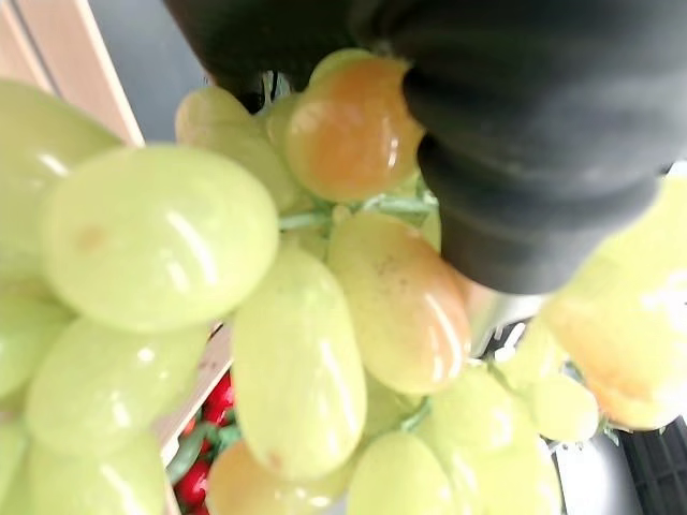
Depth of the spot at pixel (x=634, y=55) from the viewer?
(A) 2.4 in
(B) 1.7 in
(B)
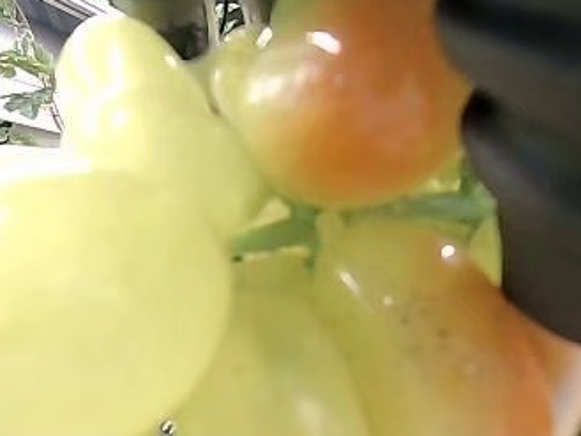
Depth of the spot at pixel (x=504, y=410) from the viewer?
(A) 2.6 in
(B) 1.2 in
(A)
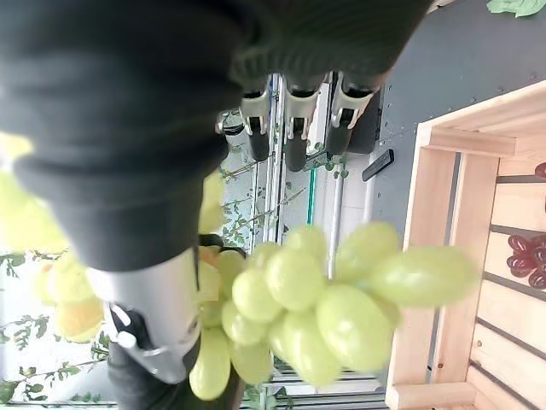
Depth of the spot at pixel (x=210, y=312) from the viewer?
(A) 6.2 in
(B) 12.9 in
(A)
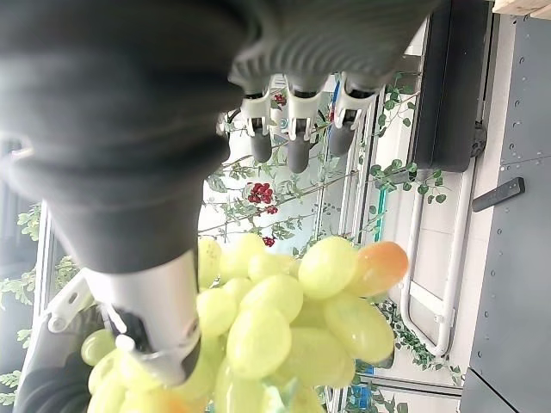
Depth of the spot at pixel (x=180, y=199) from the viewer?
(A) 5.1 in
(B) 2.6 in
(B)
